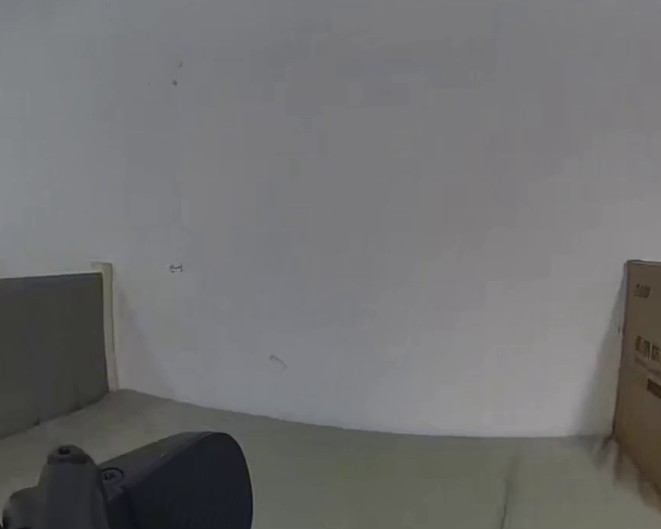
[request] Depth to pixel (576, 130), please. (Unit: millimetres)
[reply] 975 millimetres.
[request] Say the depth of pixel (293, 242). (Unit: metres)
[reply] 1.19 metres.
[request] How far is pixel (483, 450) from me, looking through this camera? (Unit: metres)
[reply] 0.99 metres.
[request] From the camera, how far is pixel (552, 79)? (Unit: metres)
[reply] 0.99 metres.
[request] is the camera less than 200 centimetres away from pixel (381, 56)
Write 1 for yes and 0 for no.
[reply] 1
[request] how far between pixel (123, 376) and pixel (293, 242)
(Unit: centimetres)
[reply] 75 centimetres.
